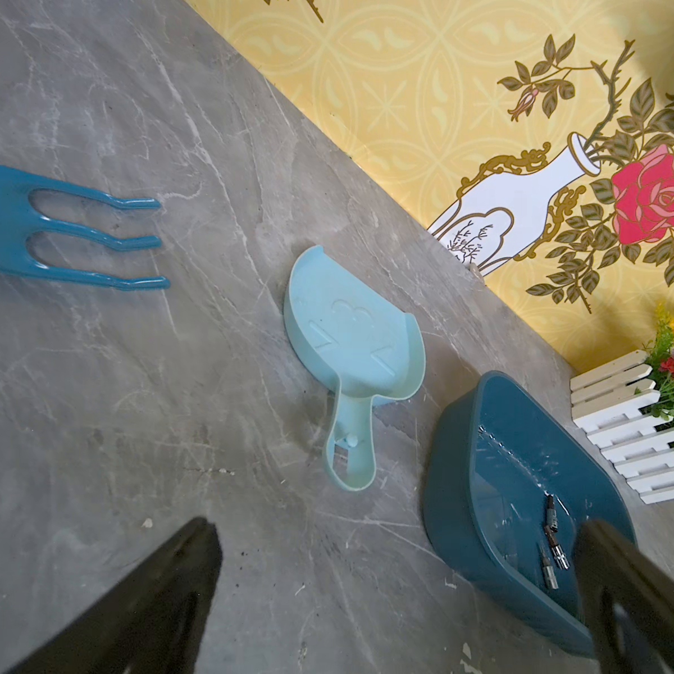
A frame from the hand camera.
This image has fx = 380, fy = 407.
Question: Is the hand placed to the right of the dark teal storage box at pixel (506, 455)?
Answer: nope

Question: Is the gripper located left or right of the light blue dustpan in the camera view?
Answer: right

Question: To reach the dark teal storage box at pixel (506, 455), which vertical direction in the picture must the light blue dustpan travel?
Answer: down

